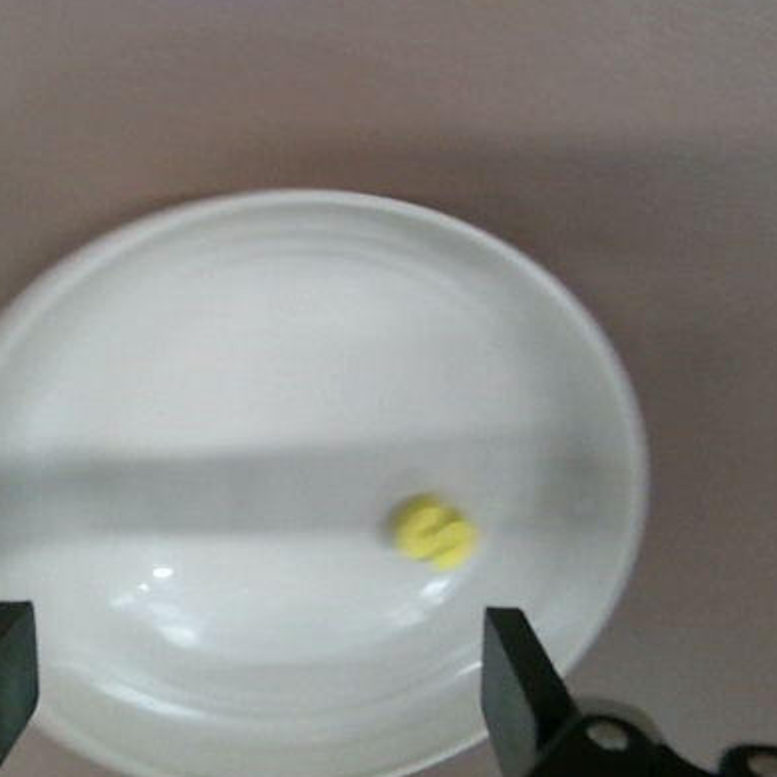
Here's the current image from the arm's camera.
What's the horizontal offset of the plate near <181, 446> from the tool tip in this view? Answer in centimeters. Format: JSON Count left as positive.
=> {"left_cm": 2.8}
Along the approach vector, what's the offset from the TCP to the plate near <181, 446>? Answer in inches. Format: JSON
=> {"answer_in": 2.5}
